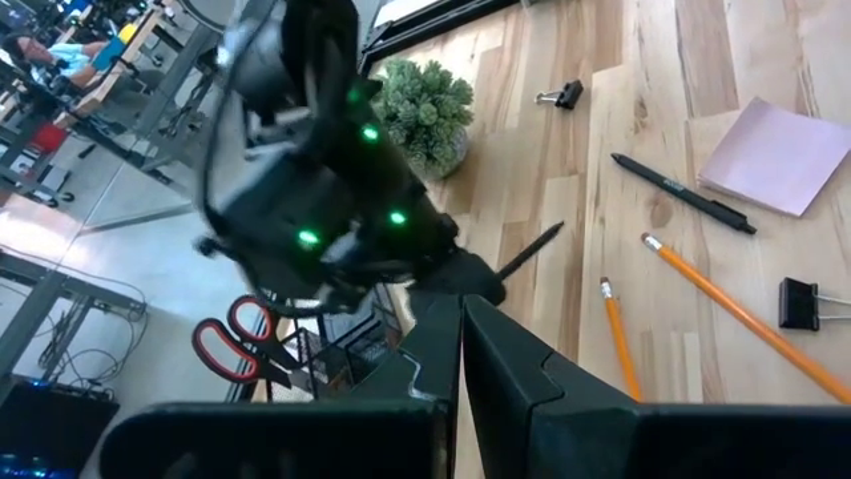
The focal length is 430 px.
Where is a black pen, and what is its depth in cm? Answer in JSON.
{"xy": [713, 208], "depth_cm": 34.8}
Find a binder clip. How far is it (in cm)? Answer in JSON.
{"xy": [799, 293], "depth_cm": 29.0}
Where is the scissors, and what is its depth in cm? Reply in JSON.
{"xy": [258, 347], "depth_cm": 38.1}
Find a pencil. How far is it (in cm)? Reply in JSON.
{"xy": [811, 367], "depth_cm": 27.3}
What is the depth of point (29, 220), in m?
4.139
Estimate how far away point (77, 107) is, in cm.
273.8
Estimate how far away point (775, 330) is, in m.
0.294
